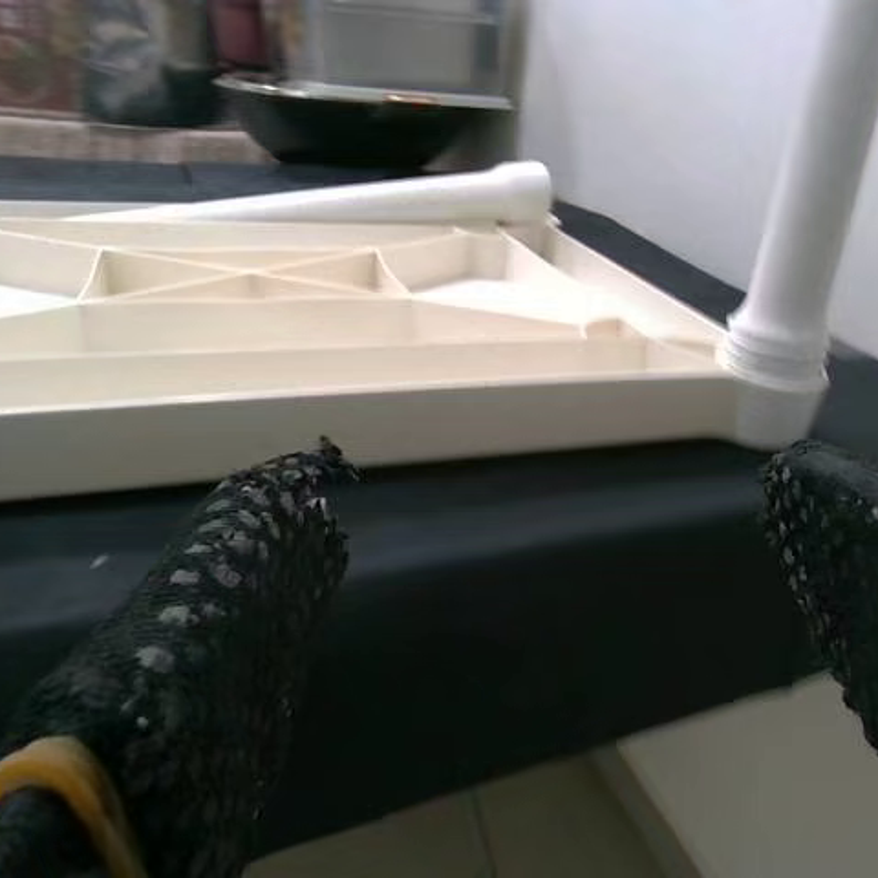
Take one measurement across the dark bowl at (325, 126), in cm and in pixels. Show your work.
True size ≈ 29.7 cm
Edges: (234, 113), (449, 144)
Size in the image = sqrt((449 - 234)^2 + (144 - 113)^2) = 217 px
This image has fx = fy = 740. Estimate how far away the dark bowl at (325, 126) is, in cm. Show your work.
Depth = focal length * true size / size in the image = 740 * 29.7 / 217 = 101.3 cm
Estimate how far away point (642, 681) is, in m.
0.323
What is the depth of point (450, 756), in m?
0.287
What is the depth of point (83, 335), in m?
0.331
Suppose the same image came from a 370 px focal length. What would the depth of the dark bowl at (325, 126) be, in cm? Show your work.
Depth = focal length * true size / size in the image = 370 * 29.7 / 217 = 50.6 cm
